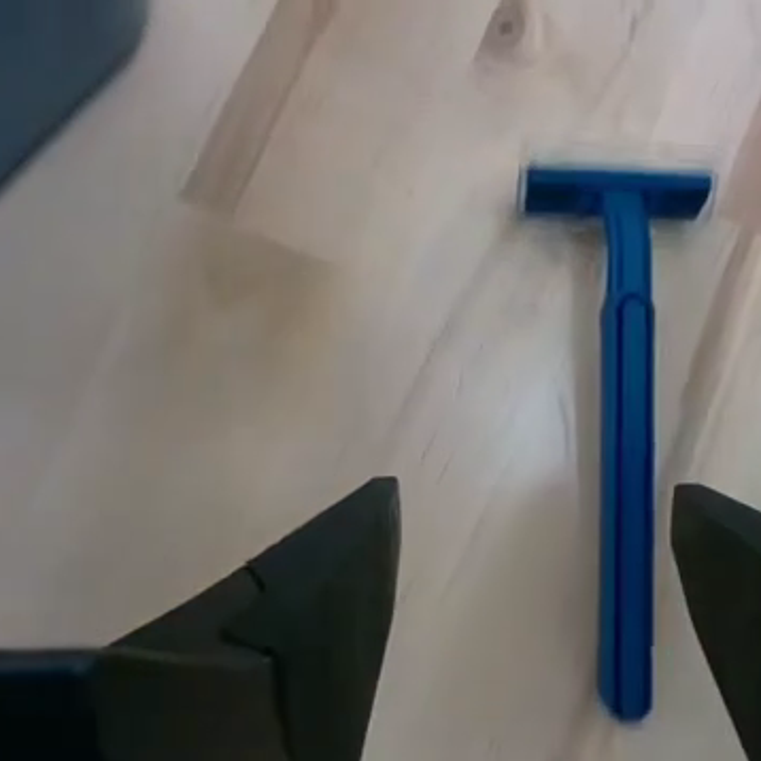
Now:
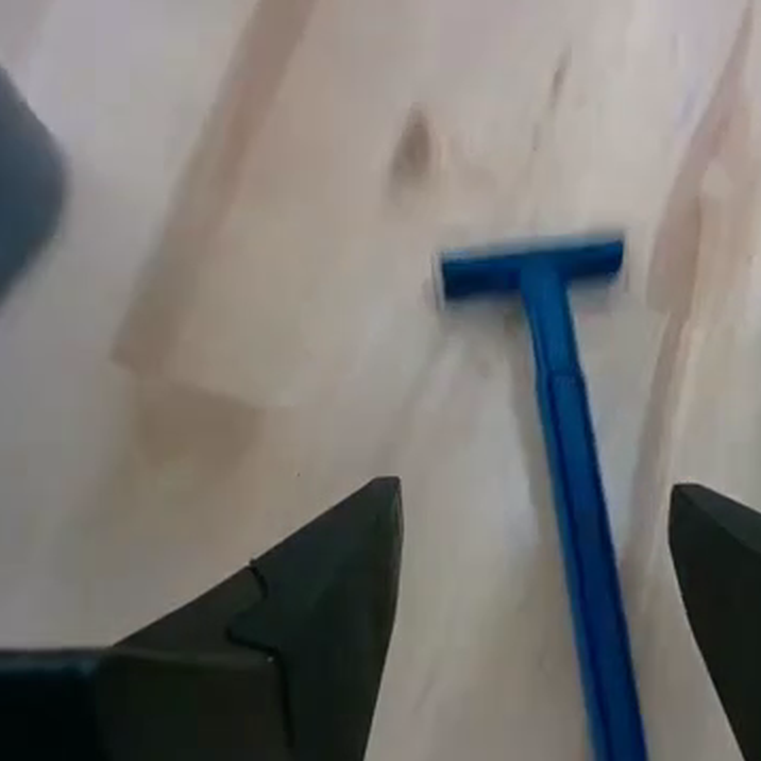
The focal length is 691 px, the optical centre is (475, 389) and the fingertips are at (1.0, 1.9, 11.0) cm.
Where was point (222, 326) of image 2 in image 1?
[295, 181]
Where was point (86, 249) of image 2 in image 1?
[162, 81]
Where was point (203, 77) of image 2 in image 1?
out of view
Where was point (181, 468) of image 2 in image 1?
[244, 313]
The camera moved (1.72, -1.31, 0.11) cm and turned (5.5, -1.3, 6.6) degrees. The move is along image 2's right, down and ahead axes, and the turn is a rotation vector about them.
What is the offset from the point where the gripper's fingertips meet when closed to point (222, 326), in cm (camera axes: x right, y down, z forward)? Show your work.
Match in image 1: (295, 181)
Lens distortion: small
Corrected for the turn = (295, 181) rotated by (-5.5, 1.3, -6.6) degrees = (297, 273)
Shift in x = 297 - 222 = 75 px
Pixels from centre = 297 - 475 = -178 px
Depth = (focal length * move right - pixels from centre * move ahead) / shift = (691 * 1.72 - (-178) * 0.11) / 75 = (1188.52 - (-19.58)) / 75 = 1208.1 / 75 = 16.1 cm
Right of the camera = (x - centre x) * depth / focal length = (222 - 475) * 16.1 / 691 = -5.9 cm
Down from the camera = (y - centre y) * depth / focal length = (326 - 389) * 16.1 / 691 = -1.5 cm
Offset = (right, down, depth) - fingertips = (-5.9, -1.5, 16.1) - (1.0, 1.9, 11.0) = (-6.9, -3.4, 5.1) cm
Between the fingers? no
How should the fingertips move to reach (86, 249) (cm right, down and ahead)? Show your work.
Match in image 1: (162, 81)
Lens distortion: small
Corrected for the turn = (162, 81) rotated by (-5.5, 1.3, -6.6) degrees = (163, 195)
Shift in x = 163 - 86 = 77 px
Pixels from centre = 163 - 475 = -312 px
Depth = (focal length * move right - pixels from centre * move ahead) / shift = (691 * 1.72 - (-312) * 0.11) / 77 = (1188.52 - (-34.32)) / 77 = 1222.84 / 77 = 15.9 cm
Right of the camera = (x - centre x) * depth / focal length = (86 - 475) * 15.9 / 691 = -9.0 cm
Down from the camera = (y - centre y) * depth / focal length = (249 - 389) * 15.9 / 691 = -3.2 cm
Offset = (right, down, depth) - fingertips = (-9.0, -3.2, 15.9) - (1.0, 1.9, 11.0) = (-10.0, -5.1, 4.9) cm
Between the fingers? no
